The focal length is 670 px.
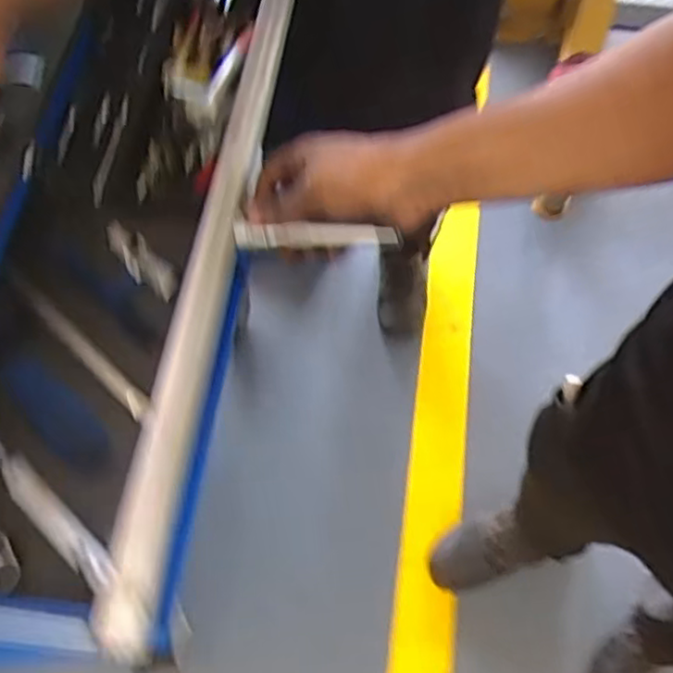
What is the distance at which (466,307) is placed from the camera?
144.0cm

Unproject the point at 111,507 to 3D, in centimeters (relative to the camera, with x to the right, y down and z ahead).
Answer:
(-14.7, 11.2, 45.4)

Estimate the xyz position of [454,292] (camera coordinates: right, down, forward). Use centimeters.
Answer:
(25.1, -9.6, 141.7)

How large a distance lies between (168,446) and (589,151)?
334mm

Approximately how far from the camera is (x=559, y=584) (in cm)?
119.0

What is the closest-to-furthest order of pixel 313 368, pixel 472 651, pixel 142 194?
1. pixel 142 194
2. pixel 472 651
3. pixel 313 368

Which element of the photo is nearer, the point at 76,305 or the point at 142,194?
the point at 76,305

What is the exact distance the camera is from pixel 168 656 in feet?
3.703

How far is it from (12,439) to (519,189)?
1.249ft

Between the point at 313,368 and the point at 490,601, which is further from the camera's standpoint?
the point at 313,368

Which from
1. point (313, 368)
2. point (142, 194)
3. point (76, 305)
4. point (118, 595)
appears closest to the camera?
point (118, 595)

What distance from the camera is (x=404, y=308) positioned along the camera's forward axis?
55.96 inches

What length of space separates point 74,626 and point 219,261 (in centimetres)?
24.6

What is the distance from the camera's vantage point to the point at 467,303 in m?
1.437

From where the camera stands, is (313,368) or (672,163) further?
(313,368)

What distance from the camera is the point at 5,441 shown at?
46.1 cm

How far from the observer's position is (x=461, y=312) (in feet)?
4.740

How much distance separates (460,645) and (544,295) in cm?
73.5

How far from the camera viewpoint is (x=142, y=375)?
48.3 centimetres

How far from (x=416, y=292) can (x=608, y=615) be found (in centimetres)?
69.0

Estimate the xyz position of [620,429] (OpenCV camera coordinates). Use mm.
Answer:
(223, 73, 523)

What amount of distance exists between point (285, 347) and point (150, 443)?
2.973 feet

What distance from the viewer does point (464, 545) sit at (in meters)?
1.226
